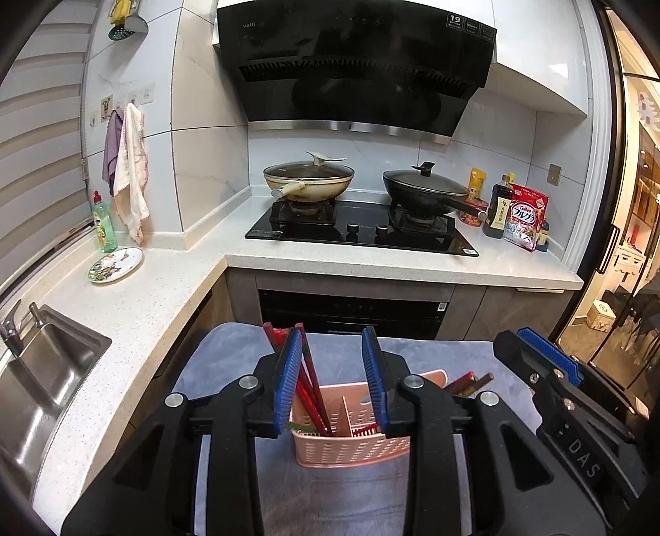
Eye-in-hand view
In this picture, how far from the camera is the white L-shaped counter at (165, 297)? Answer in inches. Round it. Format: JSON Answer: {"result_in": 19}
which one is more distant the pink perforated utensil holder at (351, 447) or the cereal bag at (526, 217)
Format: JSON Answer: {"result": "cereal bag"}
What is the depth value of the decorated plate at (116, 265)? Answer in inches. Round it. Format: JSON Answer: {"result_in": 22}
Can you see whether the surface at (346, 342) or the surface at (350, 74) is farther from the camera? Format: JSON Answer: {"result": "surface at (350, 74)"}
Check: the surface at (423, 335) nearer than 68 inches to camera? Format: JSON Answer: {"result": true}
What distance separates the black hob at (359, 233) from the camera? Answer in inches. Round it. Format: JSON Answer: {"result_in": 32}
Depth reading at the surface at (295, 435)? Answer in inches. Round it. Format: JSON Answer: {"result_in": 8}
